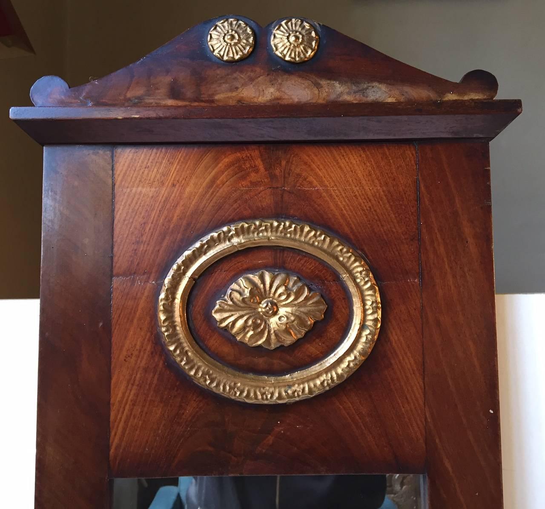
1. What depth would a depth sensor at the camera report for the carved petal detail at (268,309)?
approx. 0.618 m
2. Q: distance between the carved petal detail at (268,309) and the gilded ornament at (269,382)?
approx. 0.059 m
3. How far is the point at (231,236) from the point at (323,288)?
approx. 0.087 m
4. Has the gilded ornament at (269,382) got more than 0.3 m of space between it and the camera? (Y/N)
Y
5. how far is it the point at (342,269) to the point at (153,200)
approx. 0.166 m
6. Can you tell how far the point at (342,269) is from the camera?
approx. 0.624 m
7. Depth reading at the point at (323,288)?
approx. 0.627 m
